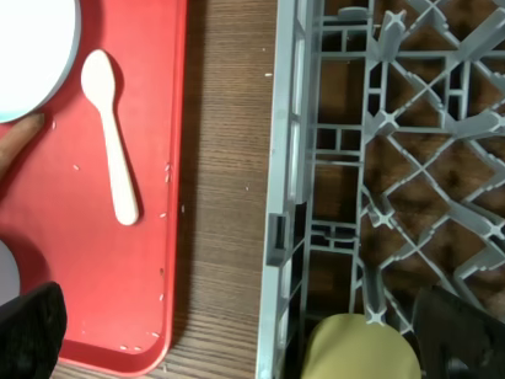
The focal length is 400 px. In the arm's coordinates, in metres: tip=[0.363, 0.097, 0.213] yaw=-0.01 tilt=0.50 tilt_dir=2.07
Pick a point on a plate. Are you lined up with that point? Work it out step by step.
Plate: at (1, 30)
Where the gripper would land: (313, 205)
Offset right in the picture ≈ -0.307 m
Offset up in the picture ≈ 0.162 m
Picture right, in the arm's axes = (cos(yaw), sin(yaw)) = (cos(-0.01), sin(-0.01)) = (1.000, -0.010)
Picture up, in the arm's axes = (-sin(yaw), cos(yaw)) = (0.010, 1.000)
Move = offset right × picture right + offset up × picture up = -0.307 × (1.000, -0.010) + 0.162 × (0.010, 1.000) = (-0.305, 0.165) m
Target = tip + move = (0.363, 0.097) + (-0.305, 0.165) = (0.058, 0.262) m
Distance to move = √((-0.305)² + 0.165²) = 0.347 m
Lined up (within 0.02 m)? 0.347 ≥ 0.02, so no
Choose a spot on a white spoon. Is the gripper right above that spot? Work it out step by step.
White spoon: at (97, 69)
Where the gripper would land: (313, 205)
Offset right in the picture ≈ -0.192 m
Offset up in the picture ≈ 0.114 m
Picture right, in the arm's axes = (cos(yaw), sin(yaw)) = (cos(-0.01), sin(-0.01)) = (1.000, -0.010)
Picture up, in the arm's axes = (-sin(yaw), cos(yaw)) = (0.010, 1.000)
Move = offset right × picture right + offset up × picture up = -0.192 × (1.000, -0.010) + 0.114 × (0.010, 1.000) = (-0.191, 0.116) m
Target = tip + move = (0.363, 0.097) + (-0.191, 0.116) = (0.172, 0.213) m
Distance to move = √((-0.191)² + 0.116²) = 0.223 m
Lined up (within 0.02 m)? 0.223 ≥ 0.02, so no
